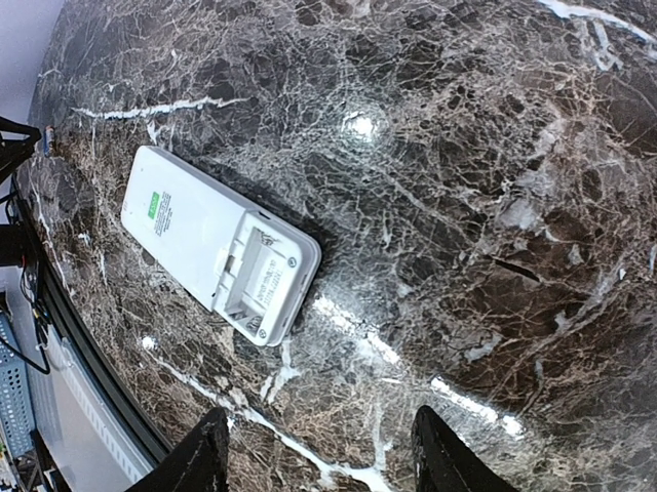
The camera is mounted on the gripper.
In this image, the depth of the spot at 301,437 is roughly 15.9 centimetres.
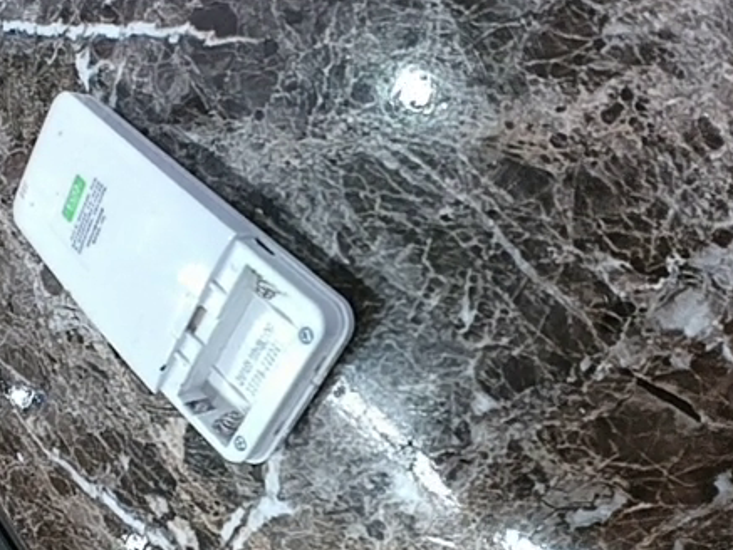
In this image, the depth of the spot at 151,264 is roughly 15.3 centimetres.
